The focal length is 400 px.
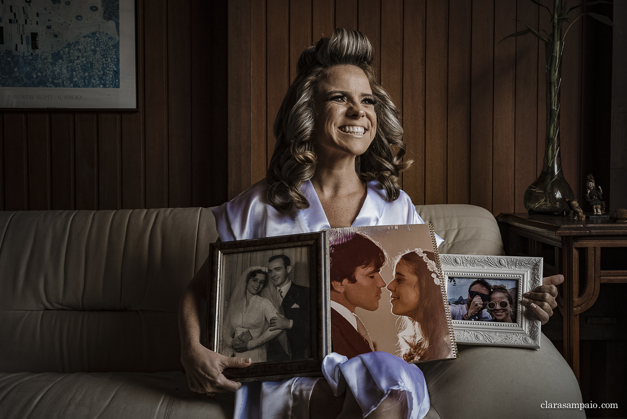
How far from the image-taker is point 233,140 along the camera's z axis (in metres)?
2.19

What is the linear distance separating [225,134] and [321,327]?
5.00 feet

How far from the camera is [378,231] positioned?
4.01 ft

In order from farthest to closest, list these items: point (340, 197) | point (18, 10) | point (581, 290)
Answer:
point (18, 10) → point (581, 290) → point (340, 197)

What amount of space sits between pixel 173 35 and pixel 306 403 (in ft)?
6.92

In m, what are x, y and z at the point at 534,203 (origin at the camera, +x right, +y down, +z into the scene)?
(1.06, -0.03, 1.93)

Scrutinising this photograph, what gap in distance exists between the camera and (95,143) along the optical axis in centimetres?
233

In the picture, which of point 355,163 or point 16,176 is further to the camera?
point 16,176

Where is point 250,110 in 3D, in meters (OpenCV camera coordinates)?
(-0.35, -0.54, 2.19)

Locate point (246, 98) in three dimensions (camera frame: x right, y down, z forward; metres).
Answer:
(-0.36, -0.60, 2.19)

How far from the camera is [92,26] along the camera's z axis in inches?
89.5

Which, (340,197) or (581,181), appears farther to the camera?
(581,181)

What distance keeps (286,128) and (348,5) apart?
4.21 feet

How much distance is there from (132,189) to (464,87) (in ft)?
6.54

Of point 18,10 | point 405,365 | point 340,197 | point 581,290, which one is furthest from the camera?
point 18,10

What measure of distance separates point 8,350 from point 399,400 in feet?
5.39

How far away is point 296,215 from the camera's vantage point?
1286mm

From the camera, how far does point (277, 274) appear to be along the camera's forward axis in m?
1.15

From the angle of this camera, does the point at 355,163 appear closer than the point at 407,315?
No

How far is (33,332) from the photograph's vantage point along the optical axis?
170 centimetres

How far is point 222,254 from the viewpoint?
121 centimetres

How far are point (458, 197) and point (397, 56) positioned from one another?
867 millimetres

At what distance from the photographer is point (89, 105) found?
2.29 metres
